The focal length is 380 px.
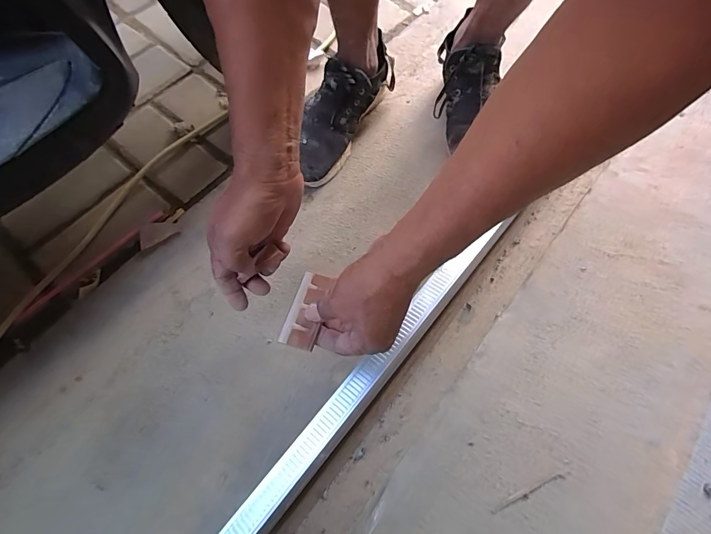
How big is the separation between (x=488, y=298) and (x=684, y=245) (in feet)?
0.72

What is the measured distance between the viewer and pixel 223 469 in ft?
1.34

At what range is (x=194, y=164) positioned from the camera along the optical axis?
2.083 feet

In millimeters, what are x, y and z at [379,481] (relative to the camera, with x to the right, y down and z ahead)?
(27, 241, 425)

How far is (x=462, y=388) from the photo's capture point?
402 millimetres

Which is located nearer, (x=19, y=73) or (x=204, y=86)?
(x=19, y=73)

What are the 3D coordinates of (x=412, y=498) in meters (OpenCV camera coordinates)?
(0.053, 0.216, 0.353)

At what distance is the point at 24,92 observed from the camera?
1.221ft

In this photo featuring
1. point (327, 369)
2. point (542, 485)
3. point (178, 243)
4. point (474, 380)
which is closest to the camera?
point (542, 485)

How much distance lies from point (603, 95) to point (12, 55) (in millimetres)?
531

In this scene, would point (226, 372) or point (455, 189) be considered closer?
point (455, 189)

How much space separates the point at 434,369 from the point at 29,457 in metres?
0.50

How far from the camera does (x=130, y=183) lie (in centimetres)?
61.7

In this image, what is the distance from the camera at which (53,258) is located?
0.56 m

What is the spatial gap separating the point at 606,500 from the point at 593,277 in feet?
0.74

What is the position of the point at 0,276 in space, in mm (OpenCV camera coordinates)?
(-534, 15, 569)

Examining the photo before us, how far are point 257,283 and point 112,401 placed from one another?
0.845 feet

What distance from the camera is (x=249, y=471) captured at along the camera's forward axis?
1.323ft

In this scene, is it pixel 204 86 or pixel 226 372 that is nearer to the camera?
pixel 226 372

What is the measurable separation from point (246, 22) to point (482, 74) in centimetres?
40.4

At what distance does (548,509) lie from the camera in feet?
1.04

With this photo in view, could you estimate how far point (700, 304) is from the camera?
1.247ft

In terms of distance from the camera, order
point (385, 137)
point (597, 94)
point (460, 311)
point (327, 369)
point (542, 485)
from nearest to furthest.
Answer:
point (597, 94) < point (542, 485) < point (327, 369) < point (460, 311) < point (385, 137)
